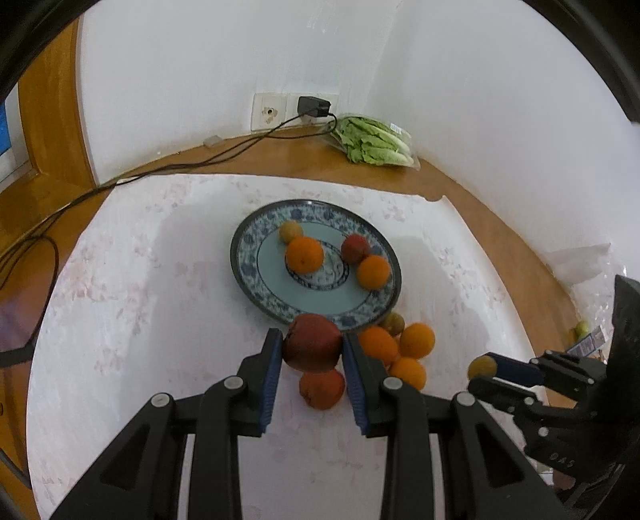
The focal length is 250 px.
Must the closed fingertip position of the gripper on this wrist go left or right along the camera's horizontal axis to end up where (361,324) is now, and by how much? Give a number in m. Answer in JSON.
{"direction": "right", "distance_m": 0.045}

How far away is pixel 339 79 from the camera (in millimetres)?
499

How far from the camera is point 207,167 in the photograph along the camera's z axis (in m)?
0.352

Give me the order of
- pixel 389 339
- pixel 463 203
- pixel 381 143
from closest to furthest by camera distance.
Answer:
pixel 389 339 < pixel 381 143 < pixel 463 203

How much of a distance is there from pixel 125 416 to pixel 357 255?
0.255 meters

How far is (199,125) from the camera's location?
365 millimetres

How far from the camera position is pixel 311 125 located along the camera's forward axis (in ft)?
1.818

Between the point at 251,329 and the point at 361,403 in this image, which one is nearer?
the point at 361,403

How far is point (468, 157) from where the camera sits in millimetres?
524

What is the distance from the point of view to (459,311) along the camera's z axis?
0.263 m

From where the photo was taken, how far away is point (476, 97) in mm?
412

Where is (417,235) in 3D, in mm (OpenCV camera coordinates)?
(160, -58, 338)

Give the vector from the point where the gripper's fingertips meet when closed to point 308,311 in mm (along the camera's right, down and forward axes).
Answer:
(-1, -2, 86)

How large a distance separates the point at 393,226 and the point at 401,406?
0.307m

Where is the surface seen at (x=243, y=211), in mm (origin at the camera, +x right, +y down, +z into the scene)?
(-83, -79, 292)

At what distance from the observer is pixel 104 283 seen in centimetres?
18.4

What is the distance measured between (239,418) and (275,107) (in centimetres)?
56.1

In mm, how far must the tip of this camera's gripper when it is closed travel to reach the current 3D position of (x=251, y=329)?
85

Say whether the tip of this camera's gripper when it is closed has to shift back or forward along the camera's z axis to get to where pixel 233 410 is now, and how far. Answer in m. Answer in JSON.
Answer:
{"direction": "back", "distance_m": 0.061}

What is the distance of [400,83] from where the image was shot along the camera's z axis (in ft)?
1.738

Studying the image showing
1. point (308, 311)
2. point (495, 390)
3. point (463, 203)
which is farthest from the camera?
point (463, 203)

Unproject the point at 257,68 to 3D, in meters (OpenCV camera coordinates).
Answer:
(-0.103, -0.404, 0.350)

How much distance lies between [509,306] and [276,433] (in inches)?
14.19

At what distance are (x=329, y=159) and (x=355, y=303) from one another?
0.332m

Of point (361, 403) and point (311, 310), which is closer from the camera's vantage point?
point (361, 403)

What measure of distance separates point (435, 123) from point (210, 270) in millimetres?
696

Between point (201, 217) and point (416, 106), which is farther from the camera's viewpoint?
point (416, 106)
